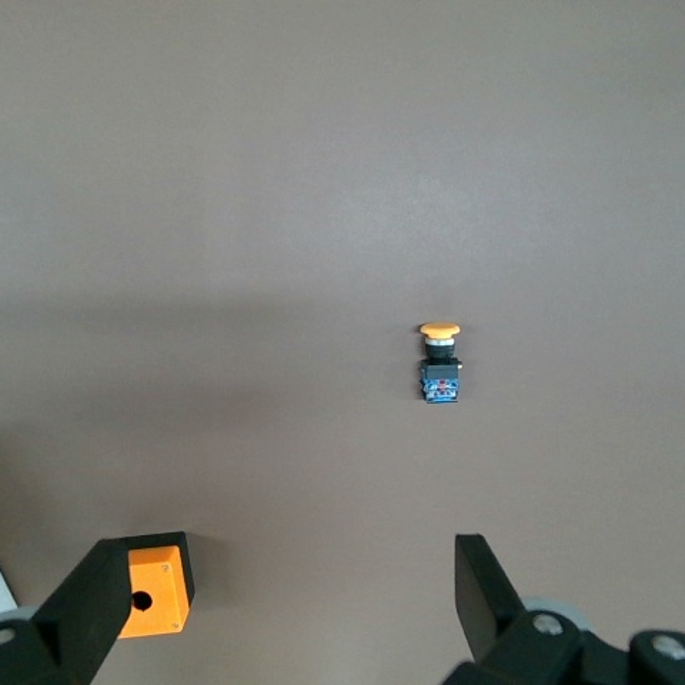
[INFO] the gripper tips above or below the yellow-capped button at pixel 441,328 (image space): below
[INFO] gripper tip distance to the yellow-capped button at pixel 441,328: 40 cm
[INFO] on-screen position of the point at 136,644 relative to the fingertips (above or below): below
